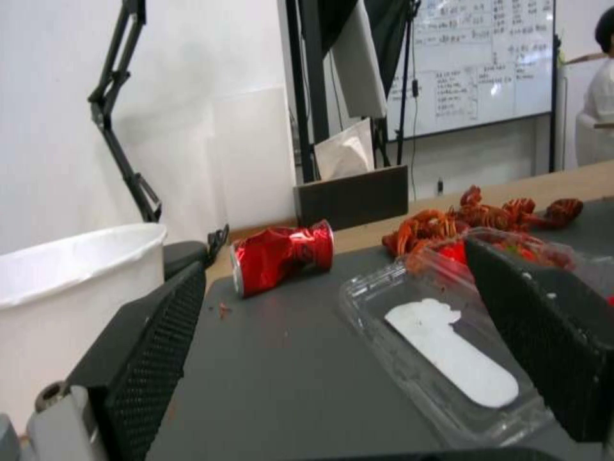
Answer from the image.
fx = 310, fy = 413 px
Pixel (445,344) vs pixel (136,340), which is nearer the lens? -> pixel (136,340)
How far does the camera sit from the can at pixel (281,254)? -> around 41.1 centimeters
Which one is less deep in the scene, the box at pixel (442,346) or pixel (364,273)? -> the box at pixel (442,346)
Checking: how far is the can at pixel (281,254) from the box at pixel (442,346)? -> around 21.8 centimeters
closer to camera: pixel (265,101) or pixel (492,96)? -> pixel (265,101)
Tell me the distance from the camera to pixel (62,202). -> around 67.4 centimeters
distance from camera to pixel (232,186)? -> around 66.2 centimeters
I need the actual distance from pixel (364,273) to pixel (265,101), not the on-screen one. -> around 36.0 centimeters
